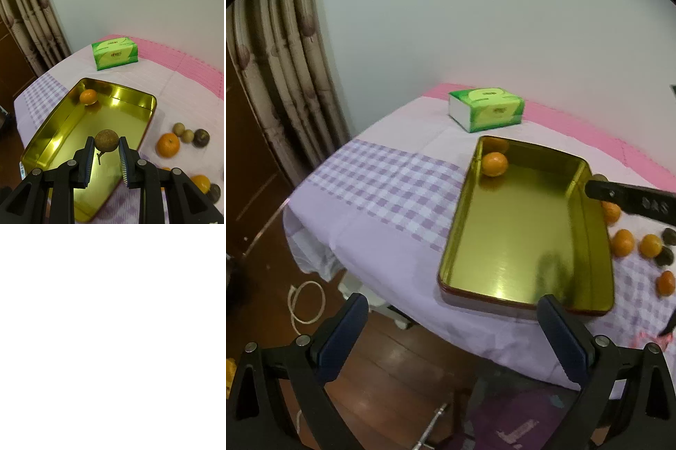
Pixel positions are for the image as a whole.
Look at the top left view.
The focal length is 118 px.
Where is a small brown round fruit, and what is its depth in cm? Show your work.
Pixel: (106, 140)
Edges: (95, 136), (110, 152)
Span in pixels = √((110 − 95)² + (152 − 136)²) = 22 px
Physical span ≈ 2.1 cm
Depth = focal length × physical span / span in pixels = 118 × 2.1 / 22 = 11.3 cm
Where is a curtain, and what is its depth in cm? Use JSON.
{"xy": [36, 24], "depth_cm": 68.3}
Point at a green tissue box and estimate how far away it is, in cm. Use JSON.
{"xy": [115, 55], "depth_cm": 31.6}
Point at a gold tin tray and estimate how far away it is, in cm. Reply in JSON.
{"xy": [60, 125], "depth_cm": 25.2}
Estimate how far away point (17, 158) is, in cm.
79.3
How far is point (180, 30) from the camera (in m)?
0.288
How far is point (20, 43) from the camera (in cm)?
69.8
